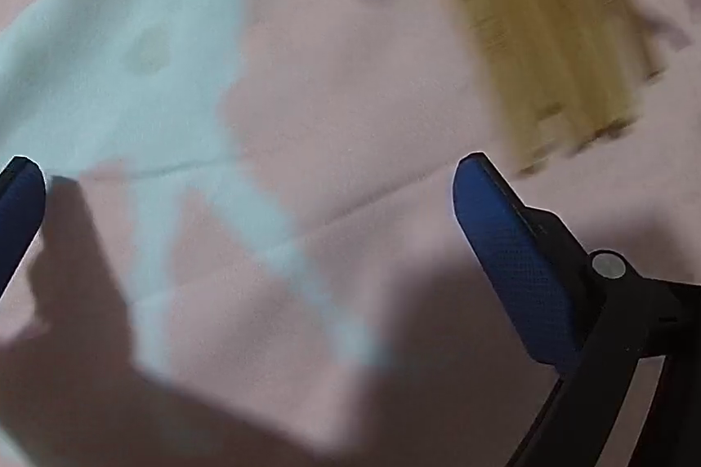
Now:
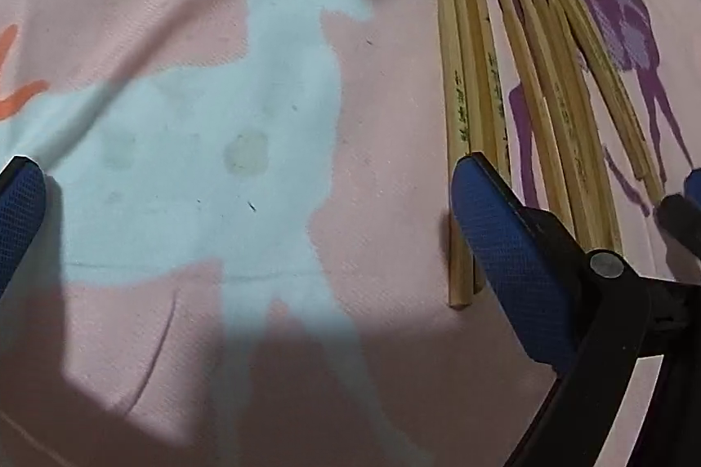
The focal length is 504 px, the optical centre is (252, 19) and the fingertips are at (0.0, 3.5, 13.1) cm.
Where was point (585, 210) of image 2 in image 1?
[590, 47]
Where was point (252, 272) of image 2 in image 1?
[159, 165]
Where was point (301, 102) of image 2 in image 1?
out of view
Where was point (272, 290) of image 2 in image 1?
[182, 181]
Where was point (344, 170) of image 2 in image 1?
[256, 48]
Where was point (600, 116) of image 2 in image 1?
out of view
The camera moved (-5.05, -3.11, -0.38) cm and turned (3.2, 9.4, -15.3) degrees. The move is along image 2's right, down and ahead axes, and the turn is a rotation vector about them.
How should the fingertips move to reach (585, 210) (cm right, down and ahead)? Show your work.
Same point in image 1: (590, 47)
Lens distortion: too large to triangulate
Depth ≈ 14.6 cm
Right of the camera ≈ 12.3 cm
Down from the camera ≈ 7.0 cm
Offset = (right, down, depth) − fingertips = (12.3, 7.0, 14.6) − (0.0, 3.5, 13.1) = (12.3, 3.5, 1.5) cm
Between the fingers? no
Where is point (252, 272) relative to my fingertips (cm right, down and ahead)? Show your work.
Same point in image 1: (159, 165)
Lens distortion: noticeable, but triangulation still works here
Without the rotation = (159, 165) rotated by (-3.2, -9.4, 15.3) degrees = (26, 161)
Disparity in x = 26 − 252 = -226 px
Pixels from centre = 26 − 252 = -226 px
Depth = (focal length × move right − pixels from centre × move ahead) / disparity = (504 × (-5.05) − (-226) × (-0.38)) / (-226) = (-2545.2 − 85.88) / (-226) = -2631.08 / (-226) = 11.6 cm
Right of the camera ≈ 0.0 cm
Down from the camera ≈ 6.3 cm
Offset = (right, down, depth) − fingertips = (0.0, 6.3, 11.6) − (0.0, 3.5, 13.1) = (0.0, 2.8, -1.5) cm
Between the fingers? no
